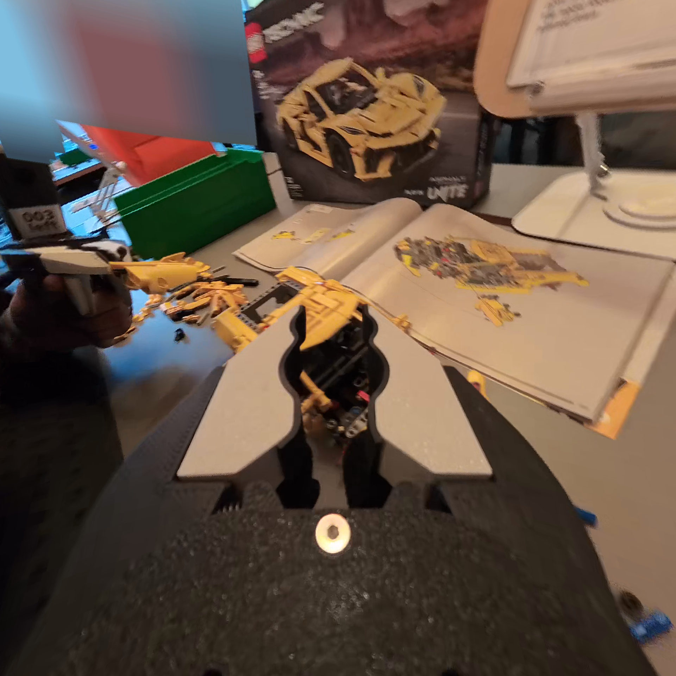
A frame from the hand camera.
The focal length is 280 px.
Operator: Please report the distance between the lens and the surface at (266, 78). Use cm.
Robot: Looks like 46.5 cm.
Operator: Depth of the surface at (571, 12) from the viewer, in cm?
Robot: I'd estimate 22.0 cm.
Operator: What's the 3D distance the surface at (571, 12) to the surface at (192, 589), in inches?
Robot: Best guess: 15.6 in.
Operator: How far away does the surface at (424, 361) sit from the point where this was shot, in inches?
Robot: Estimated at 3.8 in.
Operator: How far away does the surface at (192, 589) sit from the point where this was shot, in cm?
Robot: I'd say 4.3 cm.
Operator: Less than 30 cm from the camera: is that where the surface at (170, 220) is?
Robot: No.
